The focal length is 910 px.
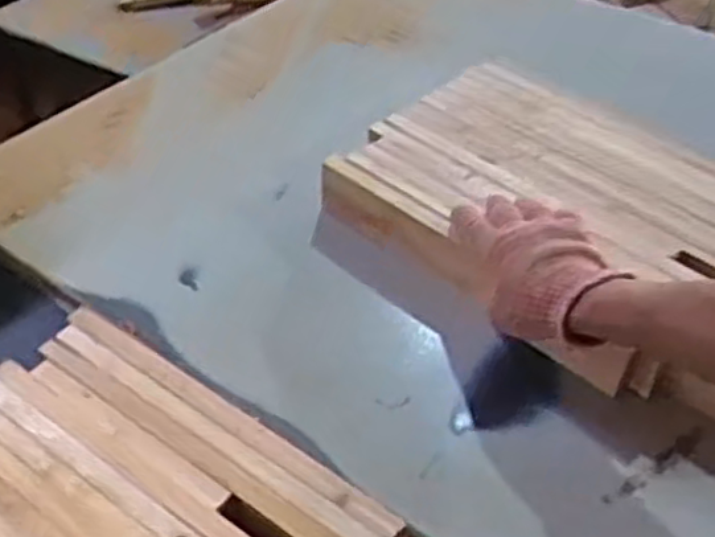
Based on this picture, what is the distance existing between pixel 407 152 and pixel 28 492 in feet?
1.585

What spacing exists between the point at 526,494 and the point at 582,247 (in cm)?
19.6

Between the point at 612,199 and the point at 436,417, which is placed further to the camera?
the point at 612,199

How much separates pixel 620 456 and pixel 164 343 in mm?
389

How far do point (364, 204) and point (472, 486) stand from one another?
0.994ft

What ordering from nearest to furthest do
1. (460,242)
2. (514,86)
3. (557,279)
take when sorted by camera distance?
1. (557,279)
2. (460,242)
3. (514,86)

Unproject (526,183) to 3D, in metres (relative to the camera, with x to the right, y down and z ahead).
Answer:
(0.159, -0.080, 0.868)

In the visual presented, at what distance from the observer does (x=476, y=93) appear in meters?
0.984

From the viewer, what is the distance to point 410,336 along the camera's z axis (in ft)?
2.596

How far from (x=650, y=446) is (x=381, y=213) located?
0.316 metres

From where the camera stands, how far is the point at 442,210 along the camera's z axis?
2.762 feet

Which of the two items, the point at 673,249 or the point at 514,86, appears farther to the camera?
the point at 514,86

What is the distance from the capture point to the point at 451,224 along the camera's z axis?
0.814m

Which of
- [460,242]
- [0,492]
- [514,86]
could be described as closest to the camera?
[0,492]

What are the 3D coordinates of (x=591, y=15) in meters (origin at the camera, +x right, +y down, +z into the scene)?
(0.381, -0.413, 1.513)

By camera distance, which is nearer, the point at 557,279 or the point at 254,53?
the point at 557,279

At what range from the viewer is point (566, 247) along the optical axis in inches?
28.39

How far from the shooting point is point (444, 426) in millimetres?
727

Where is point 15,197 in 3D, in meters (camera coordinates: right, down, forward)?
(-0.382, -0.079, 0.996)

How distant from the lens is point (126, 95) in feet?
3.517

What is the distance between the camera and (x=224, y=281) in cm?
83.6

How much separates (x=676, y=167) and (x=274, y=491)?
54.3 cm

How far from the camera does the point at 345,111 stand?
1.295 meters
